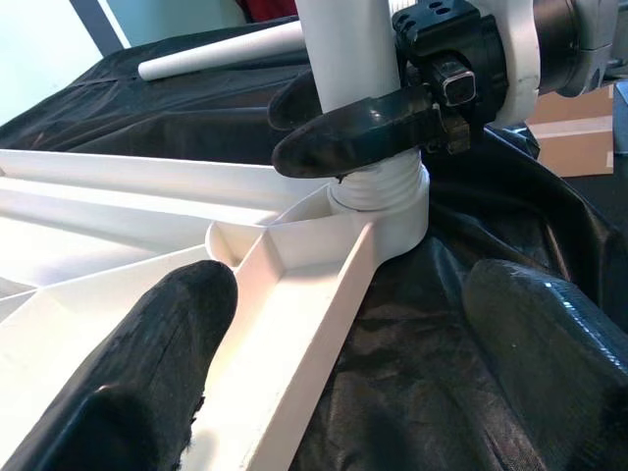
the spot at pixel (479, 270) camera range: 99mm
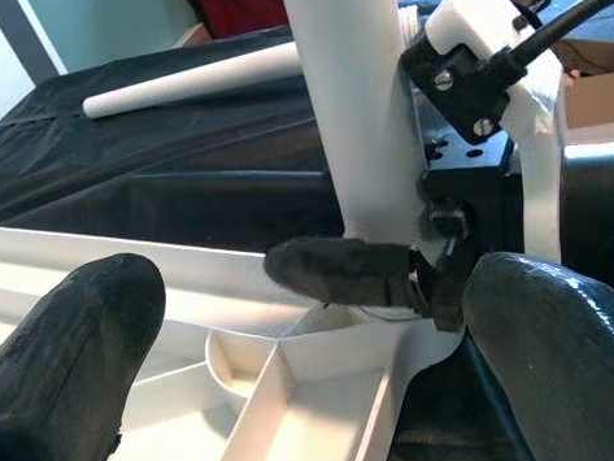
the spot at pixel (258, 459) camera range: 183mm
